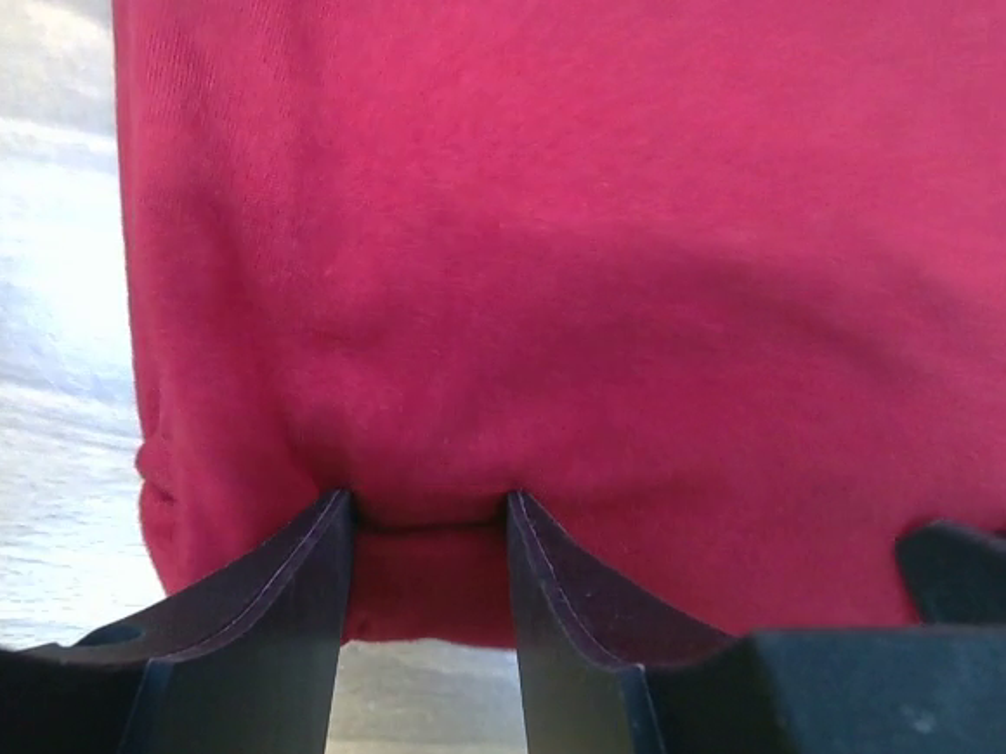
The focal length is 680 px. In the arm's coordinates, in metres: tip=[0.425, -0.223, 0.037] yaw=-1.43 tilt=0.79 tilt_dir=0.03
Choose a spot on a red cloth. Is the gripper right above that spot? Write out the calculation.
Red cloth: pixel (649, 264)
Where the gripper would land: (426, 509)
Error right in the picture ≈ 0.046 m
Error up in the picture ≈ 0.052 m
Picture right, in the arm's axes = (cos(yaw), sin(yaw)) = (cos(-1.43), sin(-1.43)) = (0.140, -0.990)
Picture up, in the arm's axes = (-sin(yaw), cos(yaw)) = (0.990, 0.140)
Move = error right × picture right + error up × picture up = 0.046 × (0.140, -0.990) + 0.052 × (0.990, 0.140) = (0.058, -0.038) m
Target = tip + move = (0.425, -0.223) + (0.058, -0.038) = (0.483, -0.261) m
Distance to move = √(0.058² + (-0.038)²) = 0.069 m
Lined up (within 0.02 m)? 0.069 ≥ 0.02, so no
